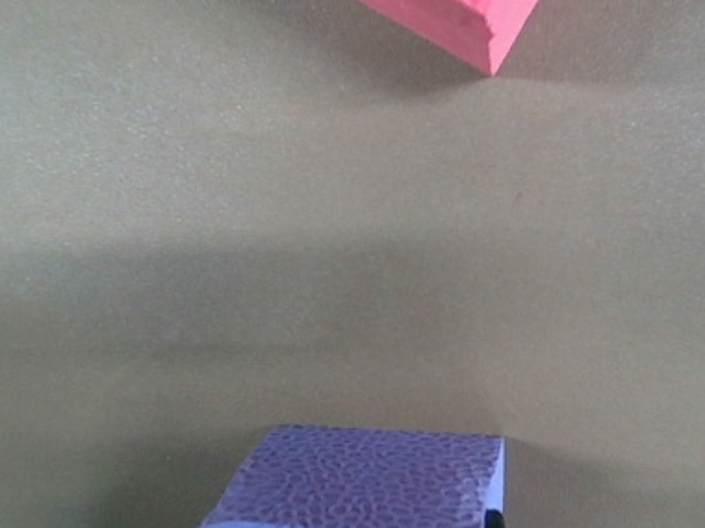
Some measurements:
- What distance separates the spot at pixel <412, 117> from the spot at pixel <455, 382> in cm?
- about 6.7 centimetres
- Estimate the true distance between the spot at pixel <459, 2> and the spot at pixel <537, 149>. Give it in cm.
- about 6.4 centimetres
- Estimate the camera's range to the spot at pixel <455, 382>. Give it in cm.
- about 18.0 centimetres
